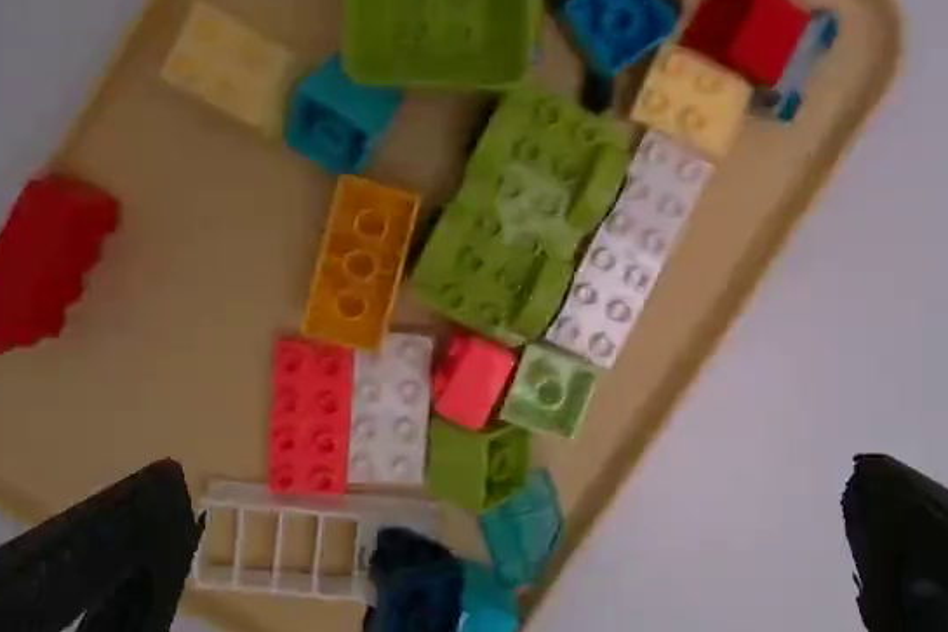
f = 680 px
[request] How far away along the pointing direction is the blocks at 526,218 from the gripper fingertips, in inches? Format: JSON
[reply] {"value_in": 6.8}
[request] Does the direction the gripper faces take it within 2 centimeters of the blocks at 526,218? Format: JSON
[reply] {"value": false}
